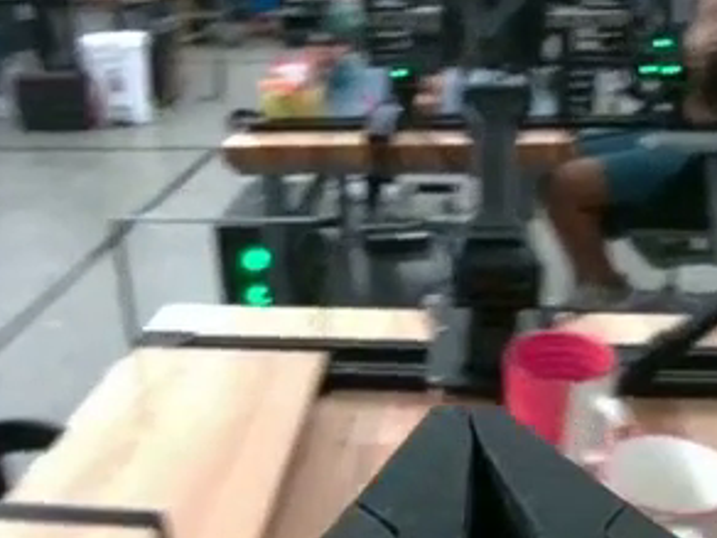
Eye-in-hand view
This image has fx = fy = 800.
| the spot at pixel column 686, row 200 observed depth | 7 ft |
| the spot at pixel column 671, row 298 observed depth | 8 ft |
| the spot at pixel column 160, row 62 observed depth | 18 ft |
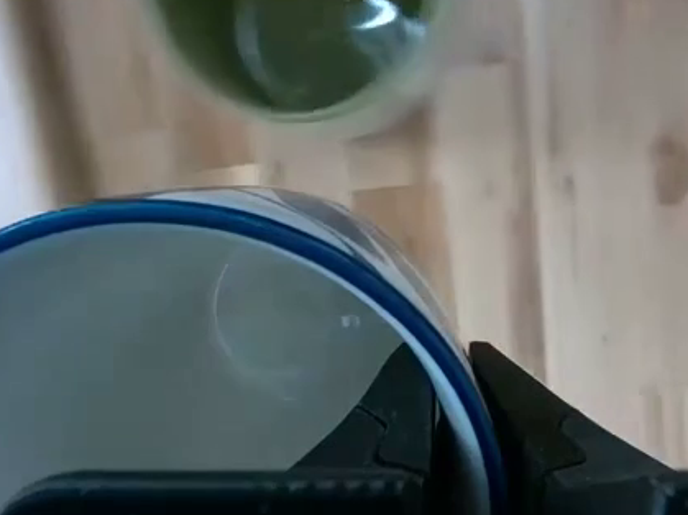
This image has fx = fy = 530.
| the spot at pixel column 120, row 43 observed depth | 1 ft |
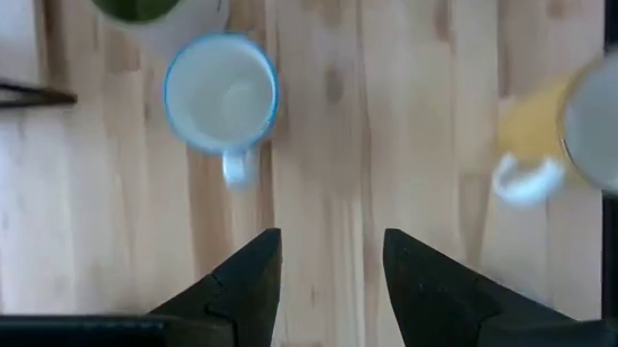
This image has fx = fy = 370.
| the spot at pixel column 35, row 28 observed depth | 1 ft |
